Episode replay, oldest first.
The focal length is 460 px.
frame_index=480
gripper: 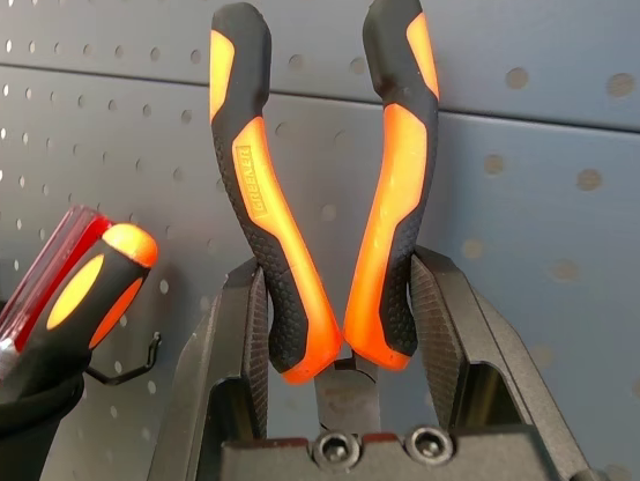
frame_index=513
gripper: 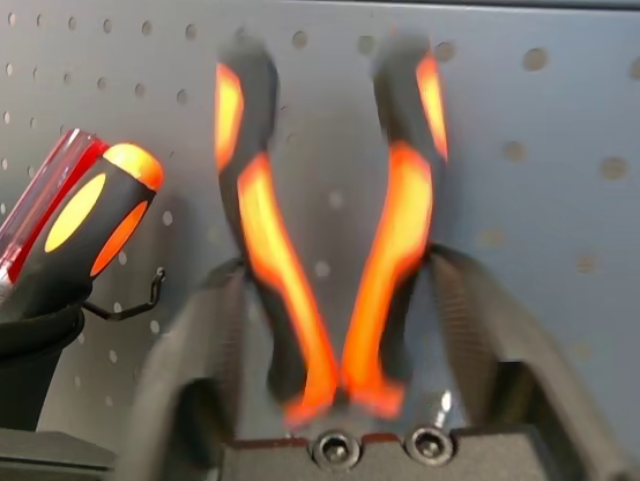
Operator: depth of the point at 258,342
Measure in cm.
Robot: Around 18.5 centimetres.
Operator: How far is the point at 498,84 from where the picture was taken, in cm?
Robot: Around 12.7 centimetres.
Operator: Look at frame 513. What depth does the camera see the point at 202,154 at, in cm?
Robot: Around 17.7 centimetres.
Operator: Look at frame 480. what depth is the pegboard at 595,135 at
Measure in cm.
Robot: Around 12.1 centimetres.
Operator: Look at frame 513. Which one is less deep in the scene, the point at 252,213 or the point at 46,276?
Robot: The point at 252,213.
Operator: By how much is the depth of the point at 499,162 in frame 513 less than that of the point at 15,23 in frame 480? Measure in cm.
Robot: 11.9 centimetres.
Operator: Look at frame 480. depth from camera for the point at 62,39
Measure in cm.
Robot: Around 22.8 centimetres.
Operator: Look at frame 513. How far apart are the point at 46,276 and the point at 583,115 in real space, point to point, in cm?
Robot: Around 17.0 centimetres.
